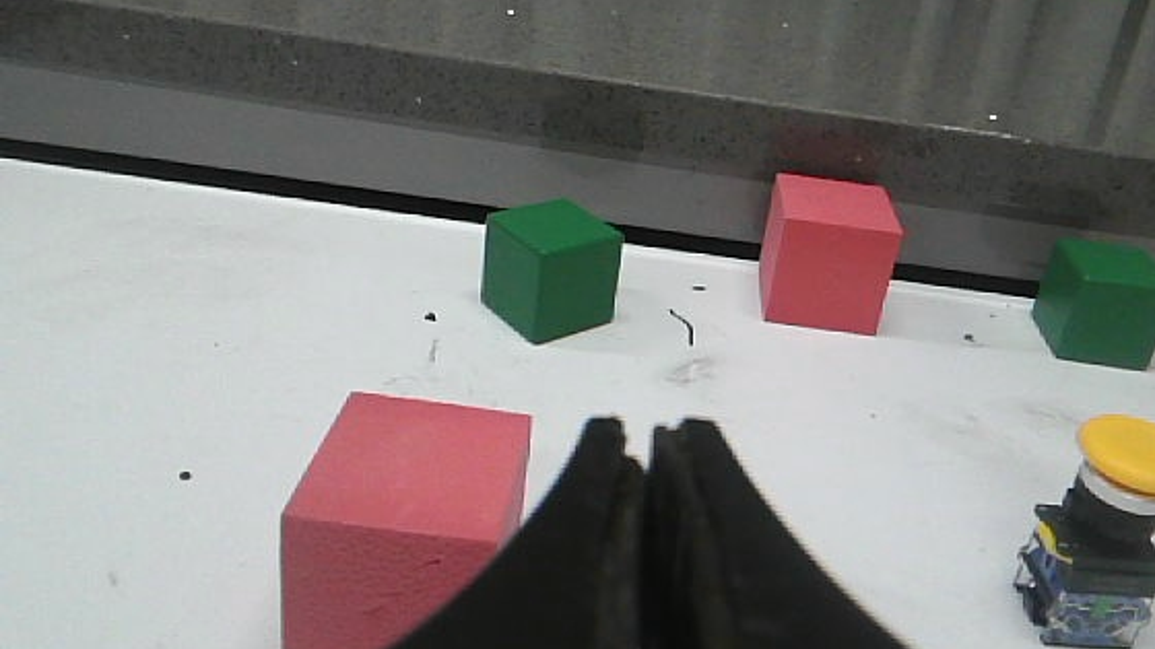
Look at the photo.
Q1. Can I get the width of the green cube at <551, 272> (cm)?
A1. Somewhere near 6.4 cm.

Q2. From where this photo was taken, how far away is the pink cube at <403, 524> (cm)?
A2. 27.2 cm from the camera.

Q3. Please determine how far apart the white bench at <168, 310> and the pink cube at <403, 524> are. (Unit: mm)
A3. Around 247 mm, point to point.

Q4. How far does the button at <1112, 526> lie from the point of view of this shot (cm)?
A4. The camera is 33.7 cm from the button at <1112, 526>.

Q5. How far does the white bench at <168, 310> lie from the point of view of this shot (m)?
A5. 0.460 m, roughly.

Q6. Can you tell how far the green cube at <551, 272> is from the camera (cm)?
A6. Close to 46.1 cm.

